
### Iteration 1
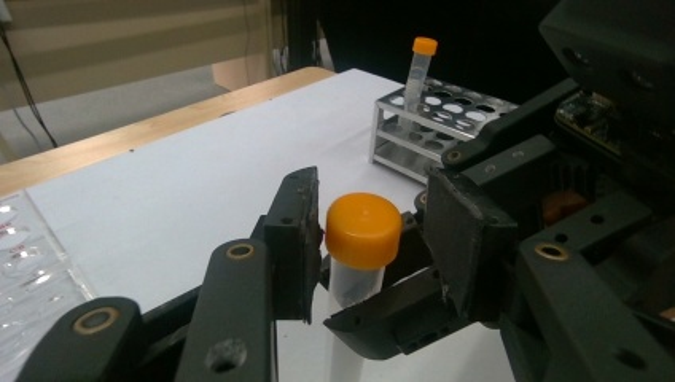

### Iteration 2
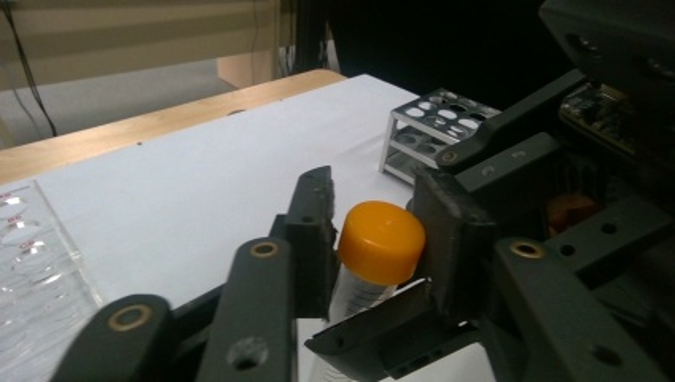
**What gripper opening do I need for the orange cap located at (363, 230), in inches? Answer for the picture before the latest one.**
0.8 inches

